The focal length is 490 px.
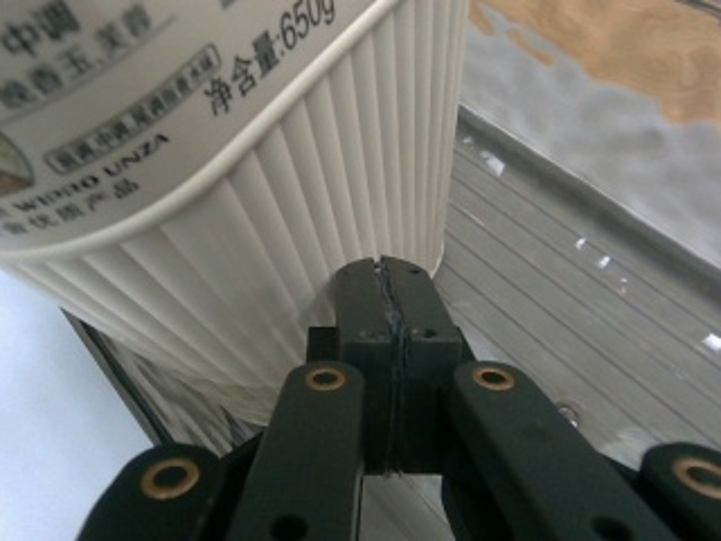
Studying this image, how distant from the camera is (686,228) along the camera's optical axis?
0.545 ft

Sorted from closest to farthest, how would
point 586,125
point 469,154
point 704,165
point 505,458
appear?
point 505,458 < point 704,165 < point 586,125 < point 469,154

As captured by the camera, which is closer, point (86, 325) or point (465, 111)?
point (86, 325)

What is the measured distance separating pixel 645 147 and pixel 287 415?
148mm

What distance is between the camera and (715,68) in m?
0.12

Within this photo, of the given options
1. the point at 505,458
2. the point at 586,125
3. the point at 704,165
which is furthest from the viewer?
the point at 586,125

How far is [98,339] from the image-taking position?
177 mm

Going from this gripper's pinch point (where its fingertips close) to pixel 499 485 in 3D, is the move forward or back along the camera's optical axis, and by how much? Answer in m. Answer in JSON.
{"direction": "back", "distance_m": 0.055}

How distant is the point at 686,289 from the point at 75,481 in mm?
209

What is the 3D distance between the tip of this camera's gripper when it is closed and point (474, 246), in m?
0.08

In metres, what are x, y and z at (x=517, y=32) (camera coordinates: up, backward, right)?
(0.079, -0.164, 0.052)

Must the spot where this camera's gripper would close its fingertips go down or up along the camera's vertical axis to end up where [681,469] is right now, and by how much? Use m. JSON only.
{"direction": "down", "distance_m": 0.017}

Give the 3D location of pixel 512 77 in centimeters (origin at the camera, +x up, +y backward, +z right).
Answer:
(6.9, -17.8, 5.4)

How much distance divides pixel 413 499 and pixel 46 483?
0.12 m

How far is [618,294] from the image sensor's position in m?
0.17

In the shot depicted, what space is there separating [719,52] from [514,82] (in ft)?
0.22

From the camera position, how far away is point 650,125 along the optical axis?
150 mm

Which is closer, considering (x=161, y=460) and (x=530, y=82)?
(x=161, y=460)

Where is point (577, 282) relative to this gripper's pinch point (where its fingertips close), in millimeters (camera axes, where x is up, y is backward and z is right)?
(2, -56, 70)

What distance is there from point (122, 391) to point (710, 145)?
0.648ft

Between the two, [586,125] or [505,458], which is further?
[586,125]

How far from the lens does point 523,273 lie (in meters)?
0.17

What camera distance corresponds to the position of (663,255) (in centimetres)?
17.0

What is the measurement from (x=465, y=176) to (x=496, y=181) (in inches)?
0.47

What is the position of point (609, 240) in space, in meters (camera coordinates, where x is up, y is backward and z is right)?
(0.011, -0.175, 0.086)

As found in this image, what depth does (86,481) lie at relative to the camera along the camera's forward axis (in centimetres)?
15.4

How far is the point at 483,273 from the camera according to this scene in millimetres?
173
